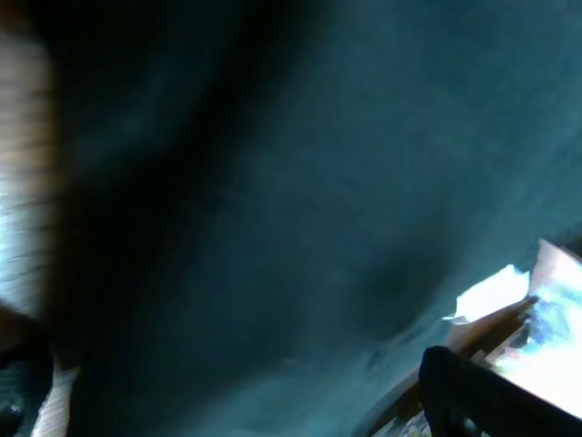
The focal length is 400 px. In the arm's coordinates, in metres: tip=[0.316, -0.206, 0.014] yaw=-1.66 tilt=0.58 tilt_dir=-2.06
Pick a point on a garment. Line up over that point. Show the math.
Garment: pixel (332, 152)
Where the gripper would land: (196, 304)
Error right in the picture ~ 0.043 m
Error up in the picture ~ 0.035 m
Picture right, in the arm's axes = (cos(yaw), sin(yaw)) = (cos(-1.66), sin(-1.66)) = (-0.089, -0.996)
Picture up, in the arm's axes = (-sin(yaw), cos(yaw)) = (0.996, -0.089)
Move = error right * picture right + error up * picture up = 0.043 * (-0.089, -0.996) + 0.035 * (0.996, -0.089) = (0.031, -0.046) m
Target = tip + move = (0.316, -0.206) + (0.031, -0.046) = (0.347, -0.252) m
Distance to move = sqrt(0.031**2 + (-0.046)**2) = 0.055 m
Lined up before the move (within 0.02 m)? 0.055 >= 0.02, so no
